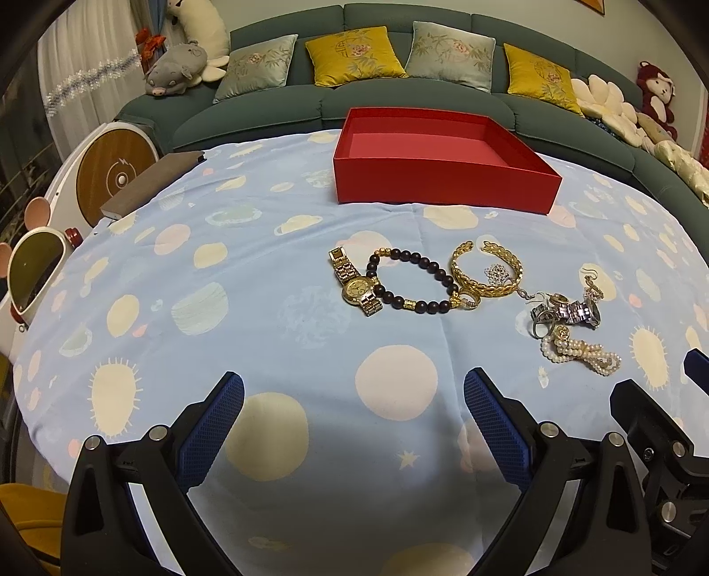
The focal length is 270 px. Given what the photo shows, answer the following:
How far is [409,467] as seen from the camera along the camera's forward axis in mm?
118

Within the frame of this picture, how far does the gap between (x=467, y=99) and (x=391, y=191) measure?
0.87m

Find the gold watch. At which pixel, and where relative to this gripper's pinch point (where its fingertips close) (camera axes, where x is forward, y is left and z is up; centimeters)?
(357, 284), offset (6.0, -0.1, 4.4)

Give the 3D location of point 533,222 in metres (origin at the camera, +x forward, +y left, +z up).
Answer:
(0.238, -0.186, 0.080)

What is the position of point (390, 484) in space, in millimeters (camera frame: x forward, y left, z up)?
(113, -17, -92)

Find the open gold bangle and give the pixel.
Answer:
[485, 270]

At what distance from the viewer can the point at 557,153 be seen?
2.364 feet

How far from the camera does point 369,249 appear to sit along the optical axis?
0.22m

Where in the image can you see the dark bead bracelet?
(412, 282)

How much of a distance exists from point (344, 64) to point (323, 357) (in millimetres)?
1305

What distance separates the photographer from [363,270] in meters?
0.21

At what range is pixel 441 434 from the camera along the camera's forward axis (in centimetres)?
12.7

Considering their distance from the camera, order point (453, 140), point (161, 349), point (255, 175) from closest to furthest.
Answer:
point (161, 349), point (255, 175), point (453, 140)

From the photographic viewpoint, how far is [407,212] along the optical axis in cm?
24.9

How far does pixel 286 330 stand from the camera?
0.17 m

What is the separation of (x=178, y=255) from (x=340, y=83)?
1.16 meters

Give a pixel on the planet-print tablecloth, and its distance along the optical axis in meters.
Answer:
(222, 275), 0.212 meters

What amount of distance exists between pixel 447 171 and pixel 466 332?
0.15m

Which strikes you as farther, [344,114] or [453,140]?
[344,114]

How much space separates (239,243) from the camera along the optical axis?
237 mm

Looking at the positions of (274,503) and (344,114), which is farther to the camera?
(344,114)
